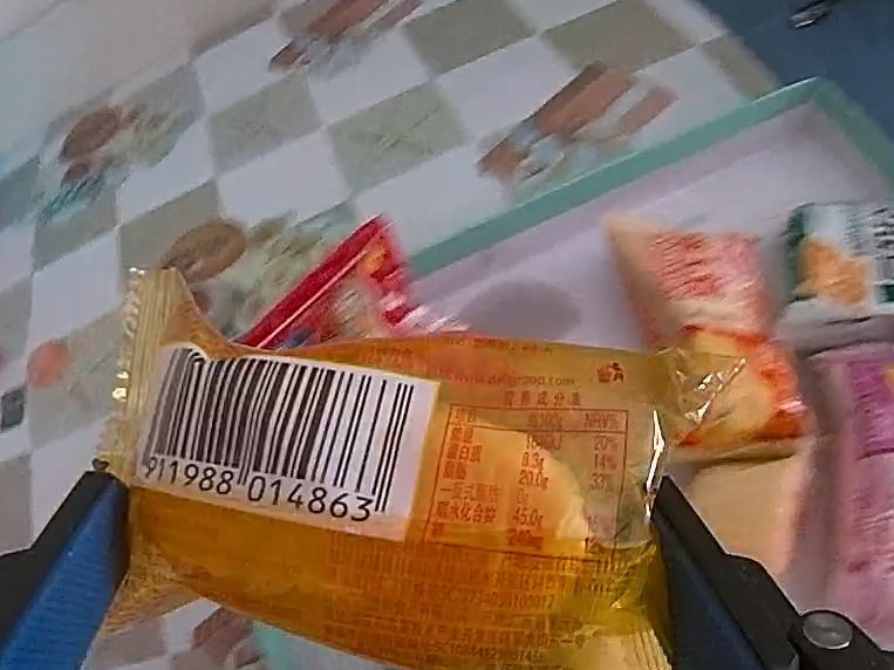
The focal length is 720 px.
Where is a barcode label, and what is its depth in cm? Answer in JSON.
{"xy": [313, 442], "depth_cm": 10.0}
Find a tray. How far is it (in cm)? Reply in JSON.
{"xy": [691, 178], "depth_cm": 29.4}
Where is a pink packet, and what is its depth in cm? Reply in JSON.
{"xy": [893, 400], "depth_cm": 18.3}
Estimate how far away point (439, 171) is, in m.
0.35
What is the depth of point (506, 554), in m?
0.09
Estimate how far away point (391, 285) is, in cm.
26.6
